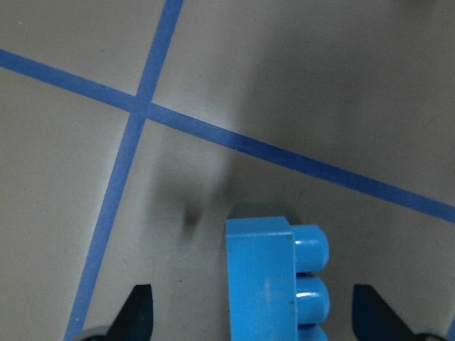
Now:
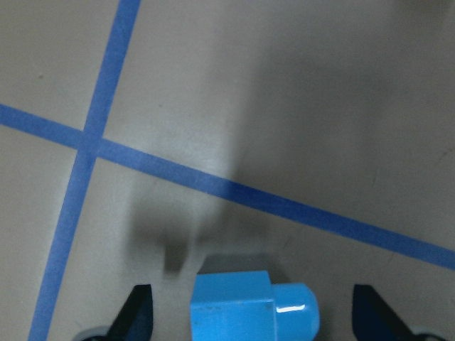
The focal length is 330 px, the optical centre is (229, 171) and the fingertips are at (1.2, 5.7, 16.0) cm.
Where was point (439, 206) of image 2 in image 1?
[426, 162]
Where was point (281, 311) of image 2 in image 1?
[299, 244]
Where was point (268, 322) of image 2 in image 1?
[288, 251]
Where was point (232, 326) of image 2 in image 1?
[260, 254]
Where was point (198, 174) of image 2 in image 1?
[230, 134]
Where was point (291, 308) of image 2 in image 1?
[306, 242]
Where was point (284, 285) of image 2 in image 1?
[299, 226]
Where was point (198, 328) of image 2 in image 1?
[233, 255]
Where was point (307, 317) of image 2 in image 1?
[319, 249]
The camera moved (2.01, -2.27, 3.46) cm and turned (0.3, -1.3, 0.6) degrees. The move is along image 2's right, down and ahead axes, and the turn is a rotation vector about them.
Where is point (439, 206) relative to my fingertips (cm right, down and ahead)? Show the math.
Same point in image 1: (426, 162)
Lens distortion: small
Corrected for the turn = (426, 162) rotated by (-0.3, 1.3, -0.6) degrees = (436, 161)
Parallax in y = 161 − 206 = -45 px
Pixels from centre = 161 − 171 = -10 px
Depth = (focal length × move down − pixels from centre × move ahead) / parallax = (330 × (-2.27) − (-10) × 3.46) / (-45) = (-749.1 − (-34.6)) / (-45) = -714.5 / (-45) = 15.9 cm
Right of the camera = (x − centre x) × depth / focal length = (439 − 229) × 15.9 / 330 = 10.1 cm
Down from the camera = (y − centre y) × depth / focal length = (206 − 171) × 15.9 / 330 = 1.7 cm
From the fingertips = (right, down, depth) − fingertips = (10.1, 1.7, 15.9) − (1.2, 5.7, 16.0) = (8.9, -4.0, -0.1) cm
Between the fingers? no
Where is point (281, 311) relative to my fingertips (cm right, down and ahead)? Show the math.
Same point in image 1: (299, 244)
Lens distortion: small
Corrected for the turn = (299, 244) rotated by (-0.3, 1.3, -0.6) degrees = (308, 245)
Parallax in y = 245 − 311 = -66 px
Pixels from centre = 245 − 171 = 74 px
Depth = (focal length × move down − pixels from centre × move ahead) / parallax = (330 × (-2.27) − 74 × 3.46) / (-66) = (-749.1 − 256.04) / (-66) = -1005.14 / (-66) = 15.2 cm
Right of the camera = (x − centre x) × depth / focal length = (281 − 229) × 15.2 / 330 = 2.4 cm
Down from the camera = (y − centre y) × depth / focal length = (311 − 171) × 15.2 / 330 = 6.4 cm
From the fingertips = (right, down, depth) − fingertips = (2.4, 6.4, 15.2) − (1.2, 5.7, 16.0) = (1.2, 0.7, -0.8) cm
Between the fingers? yes
